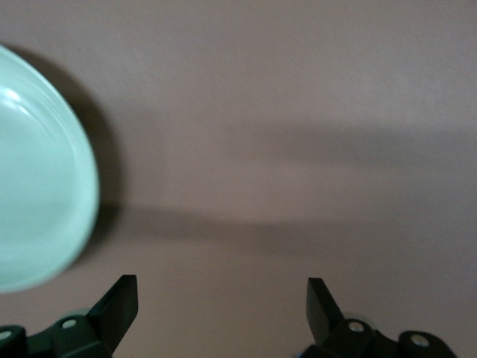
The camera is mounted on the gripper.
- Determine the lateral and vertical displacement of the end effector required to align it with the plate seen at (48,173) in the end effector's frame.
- left: 14.6 cm, up: 6.3 cm
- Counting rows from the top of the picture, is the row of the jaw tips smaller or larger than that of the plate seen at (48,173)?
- larger
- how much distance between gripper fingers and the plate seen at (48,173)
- 17.6 cm
